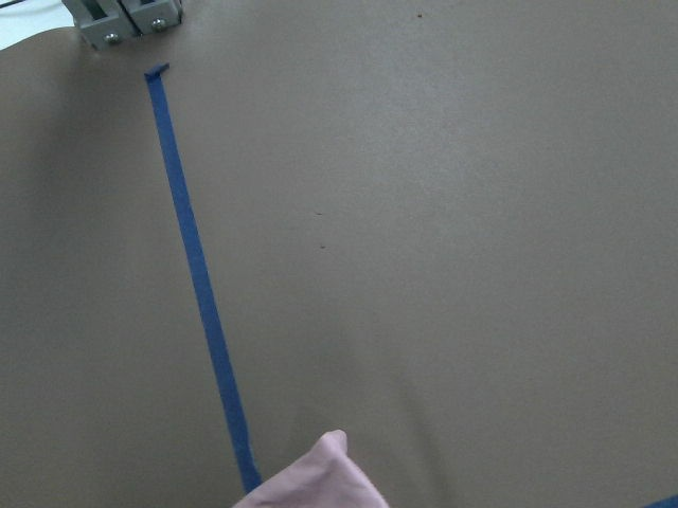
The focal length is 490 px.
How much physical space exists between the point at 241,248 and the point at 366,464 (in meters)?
0.140

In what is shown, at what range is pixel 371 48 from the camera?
13.02 inches

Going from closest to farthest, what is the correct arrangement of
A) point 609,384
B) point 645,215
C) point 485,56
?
1. point 609,384
2. point 645,215
3. point 485,56

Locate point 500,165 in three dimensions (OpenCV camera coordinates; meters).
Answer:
(0.098, -0.053, 0.298)

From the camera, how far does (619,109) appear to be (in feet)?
1.002

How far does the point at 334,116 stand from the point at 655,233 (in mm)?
203

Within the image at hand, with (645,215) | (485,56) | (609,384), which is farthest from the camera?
(485,56)

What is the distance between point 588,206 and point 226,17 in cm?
27.2

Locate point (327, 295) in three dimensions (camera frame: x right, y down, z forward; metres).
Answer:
(-0.007, 0.025, 0.282)

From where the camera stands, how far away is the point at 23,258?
299 millimetres

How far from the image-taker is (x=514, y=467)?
24.9 cm

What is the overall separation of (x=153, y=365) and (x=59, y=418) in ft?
0.188

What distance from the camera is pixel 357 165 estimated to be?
0.305 metres

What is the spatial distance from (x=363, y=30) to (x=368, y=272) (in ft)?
0.563

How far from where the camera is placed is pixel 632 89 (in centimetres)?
30.9

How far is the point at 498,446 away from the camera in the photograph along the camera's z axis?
252 millimetres

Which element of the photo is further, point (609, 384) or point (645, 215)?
point (645, 215)

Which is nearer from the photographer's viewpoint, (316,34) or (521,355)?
(521,355)

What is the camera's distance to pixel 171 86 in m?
0.331

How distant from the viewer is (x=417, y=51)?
0.328 metres

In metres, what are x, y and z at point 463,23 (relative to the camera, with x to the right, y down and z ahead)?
(0.083, -0.155, 0.332)

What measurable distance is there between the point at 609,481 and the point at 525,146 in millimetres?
190

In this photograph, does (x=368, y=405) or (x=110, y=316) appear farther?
(x=110, y=316)
